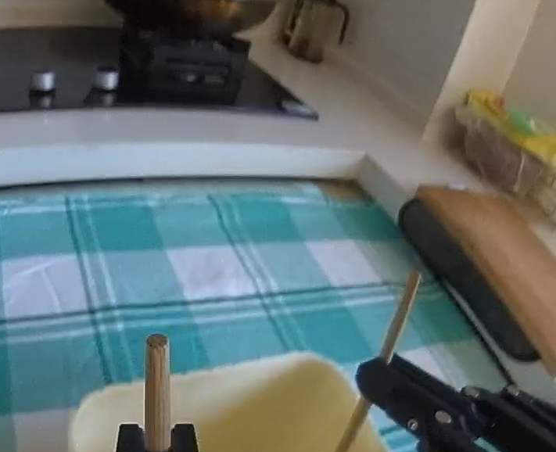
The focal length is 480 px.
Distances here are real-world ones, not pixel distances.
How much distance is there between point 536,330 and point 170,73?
641 millimetres

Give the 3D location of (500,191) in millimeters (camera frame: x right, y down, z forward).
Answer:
(416, -79, 829)

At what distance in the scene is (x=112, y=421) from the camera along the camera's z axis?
0.21m

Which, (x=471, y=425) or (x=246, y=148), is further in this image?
(x=246, y=148)

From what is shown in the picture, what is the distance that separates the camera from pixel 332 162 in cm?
71.5

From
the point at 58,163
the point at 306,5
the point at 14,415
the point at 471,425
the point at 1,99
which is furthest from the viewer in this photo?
the point at 306,5

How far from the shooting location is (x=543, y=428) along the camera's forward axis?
175 millimetres

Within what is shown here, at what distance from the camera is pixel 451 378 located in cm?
49.3

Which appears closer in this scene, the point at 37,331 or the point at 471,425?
the point at 471,425

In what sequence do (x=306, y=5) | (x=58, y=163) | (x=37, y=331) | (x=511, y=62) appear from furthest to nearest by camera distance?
(x=306, y=5), (x=511, y=62), (x=58, y=163), (x=37, y=331)

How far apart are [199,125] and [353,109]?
37.5cm

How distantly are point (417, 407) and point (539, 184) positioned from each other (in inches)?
31.93

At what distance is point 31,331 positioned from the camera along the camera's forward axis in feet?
1.19

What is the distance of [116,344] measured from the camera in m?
0.38

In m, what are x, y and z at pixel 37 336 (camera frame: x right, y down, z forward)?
(-0.200, 0.090, 0.360)

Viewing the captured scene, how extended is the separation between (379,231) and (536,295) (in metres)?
0.24

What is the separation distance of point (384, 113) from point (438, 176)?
227 mm

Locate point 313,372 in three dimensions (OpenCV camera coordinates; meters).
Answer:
(0.023, 0.083, 0.272)

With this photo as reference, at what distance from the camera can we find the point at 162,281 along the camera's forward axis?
0.46m

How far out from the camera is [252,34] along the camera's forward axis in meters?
1.15

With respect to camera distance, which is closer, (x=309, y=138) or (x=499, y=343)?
(x=499, y=343)

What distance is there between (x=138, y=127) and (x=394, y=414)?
1.634ft

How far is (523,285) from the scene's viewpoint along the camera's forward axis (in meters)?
0.55
